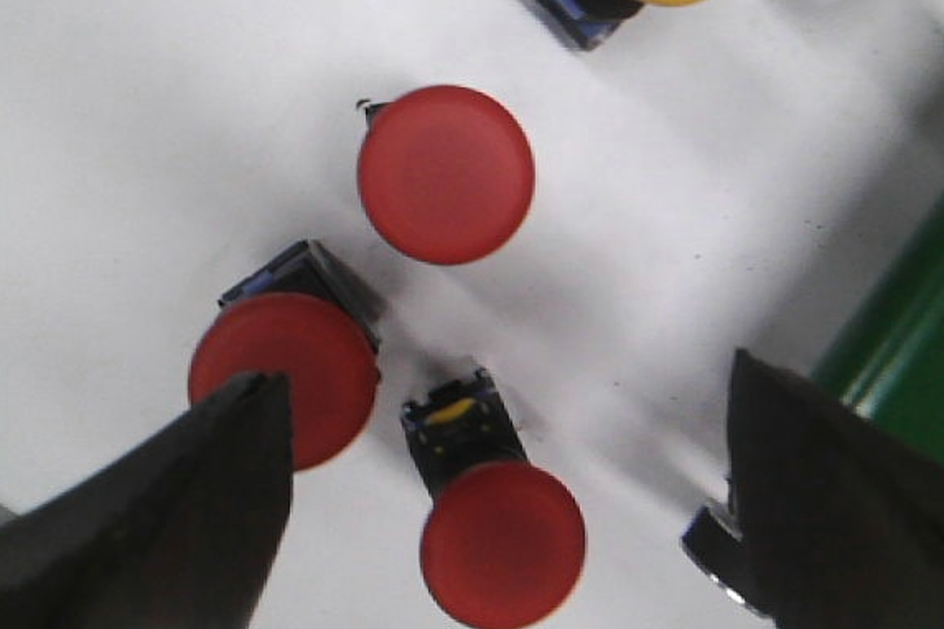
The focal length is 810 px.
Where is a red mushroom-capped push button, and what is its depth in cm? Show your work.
Pixel: (295, 335)
Opposite edges: (215, 321), (366, 420)
Size in the image = √((366 − 215)² + (420 − 321)²) = 181 px
Physical size ≈ 3.8 cm
Depth = focal length × physical size / size in the image = 810 × 3.8 / 181 = 17.0 cm
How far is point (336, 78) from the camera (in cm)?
23.9
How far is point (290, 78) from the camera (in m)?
0.236
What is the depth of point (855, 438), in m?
0.090
